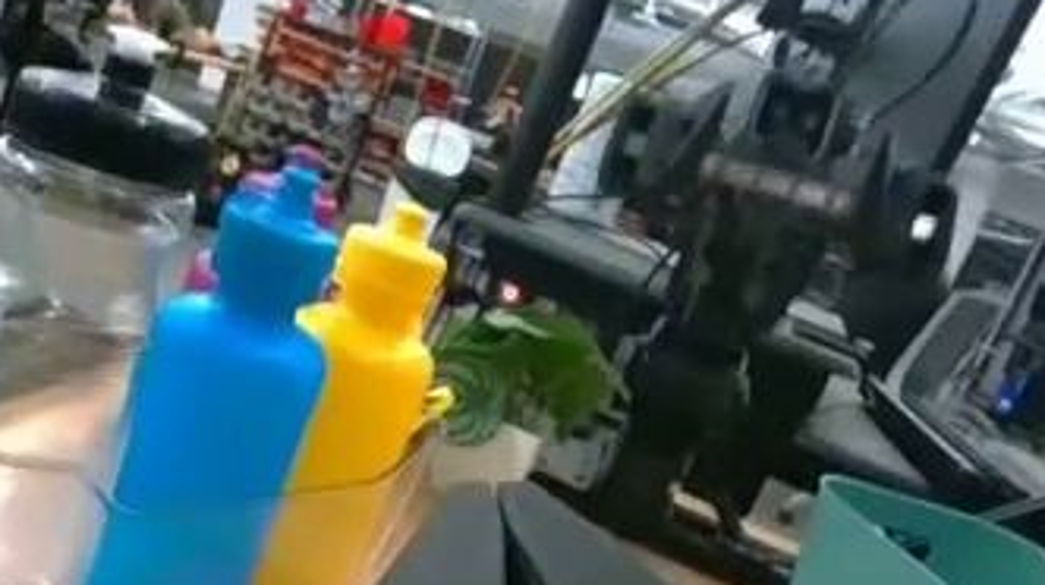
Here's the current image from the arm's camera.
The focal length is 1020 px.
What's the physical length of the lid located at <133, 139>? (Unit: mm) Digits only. 64
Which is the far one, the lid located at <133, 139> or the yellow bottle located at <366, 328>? yellow bottle
